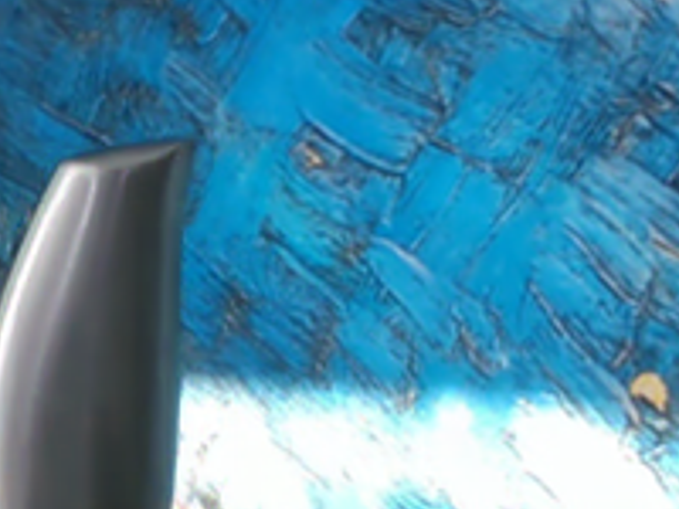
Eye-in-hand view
**Question:** Is the spot at pixel (x=181, y=45) or is the spot at pixel (x=541, y=239) the farther one from the camera?
**Answer:** the spot at pixel (x=181, y=45)

**Question:** Camera-to-spot at pixel (x=1, y=503) range? (in millimeters) A rough figure will do.
**Answer:** 148mm

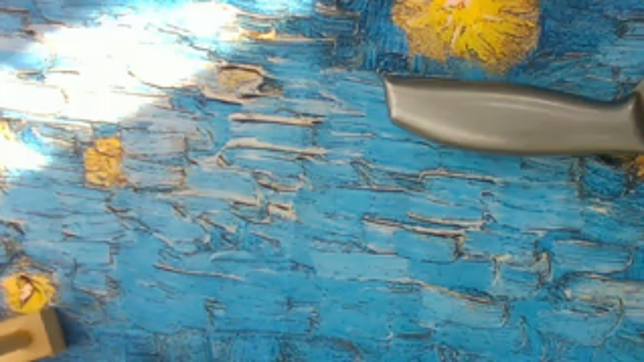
**Question:** Camera-to-spot at pixel (x=472, y=100) range? (in millimeters) A rough figure will do.
**Answer:** 404mm

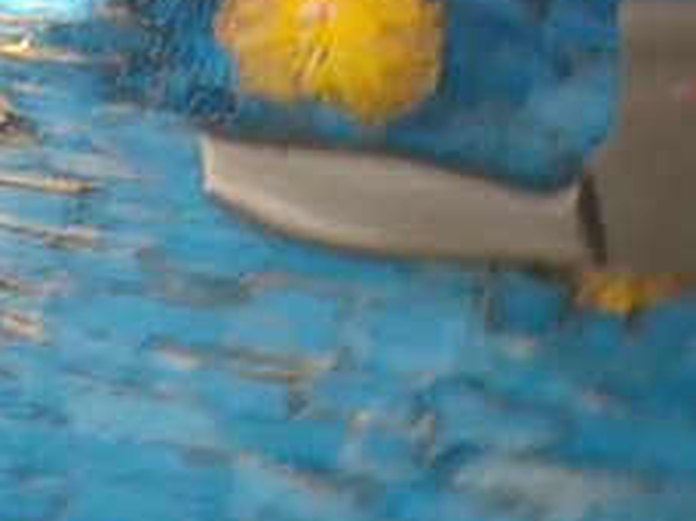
**Question:** Camera-to-spot at pixel (x=627, y=473) range? (in millimeters) A rough figure will do.
**Answer:** 419mm

